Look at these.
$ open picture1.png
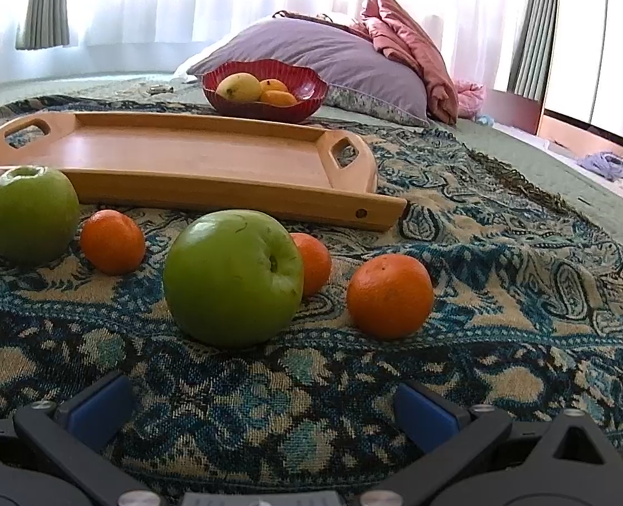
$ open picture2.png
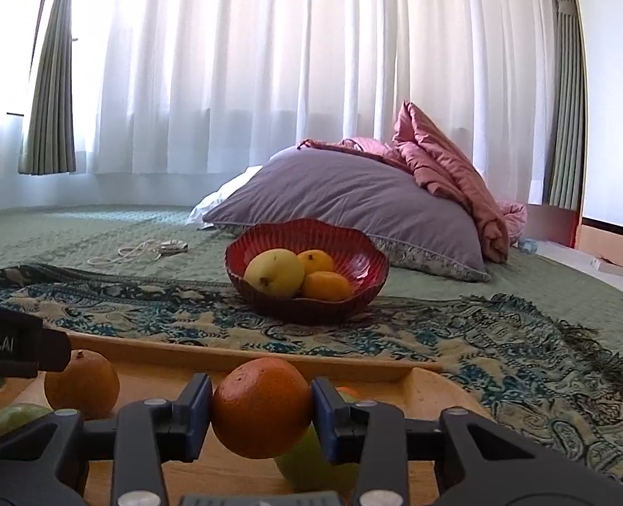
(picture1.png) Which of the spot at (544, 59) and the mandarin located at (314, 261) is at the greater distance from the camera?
The spot at (544, 59)

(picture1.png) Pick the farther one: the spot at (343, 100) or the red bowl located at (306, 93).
The spot at (343, 100)

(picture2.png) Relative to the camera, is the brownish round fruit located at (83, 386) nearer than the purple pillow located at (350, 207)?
Yes

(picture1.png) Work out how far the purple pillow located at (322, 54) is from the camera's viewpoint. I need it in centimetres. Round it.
About 101cm

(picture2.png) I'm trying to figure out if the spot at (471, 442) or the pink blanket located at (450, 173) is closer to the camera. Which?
The spot at (471, 442)

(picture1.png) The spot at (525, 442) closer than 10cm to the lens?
Yes

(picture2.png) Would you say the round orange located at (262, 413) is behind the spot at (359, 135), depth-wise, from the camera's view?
No

